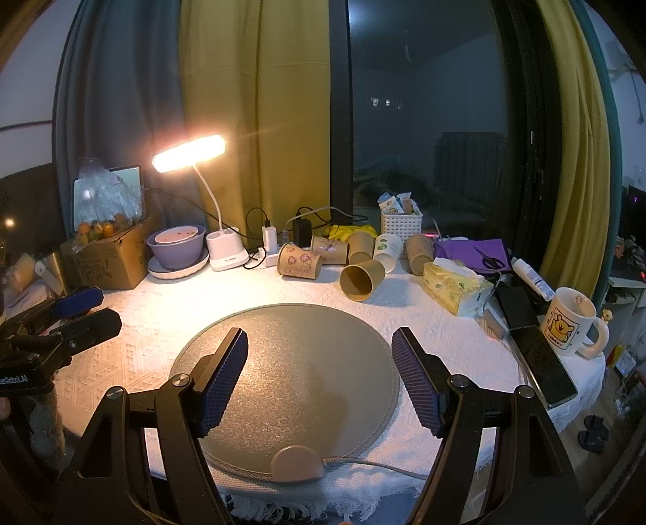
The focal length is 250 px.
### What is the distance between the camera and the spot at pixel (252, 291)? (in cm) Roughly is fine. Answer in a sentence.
The camera is 50 cm from the spot at pixel (252, 291).

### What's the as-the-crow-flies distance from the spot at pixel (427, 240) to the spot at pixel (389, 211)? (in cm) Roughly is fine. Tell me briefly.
Around 12 cm, point to point.

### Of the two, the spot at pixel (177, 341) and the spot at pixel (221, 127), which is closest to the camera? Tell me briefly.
The spot at pixel (177, 341), it seems.

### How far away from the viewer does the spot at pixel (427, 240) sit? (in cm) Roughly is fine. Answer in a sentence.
I'd say 55 cm.

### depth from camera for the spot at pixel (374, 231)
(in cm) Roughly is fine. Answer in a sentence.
That's 65 cm.

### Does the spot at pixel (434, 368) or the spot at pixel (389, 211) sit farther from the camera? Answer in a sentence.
The spot at pixel (389, 211) is farther.

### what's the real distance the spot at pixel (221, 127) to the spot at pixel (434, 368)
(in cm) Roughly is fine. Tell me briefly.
About 60 cm.

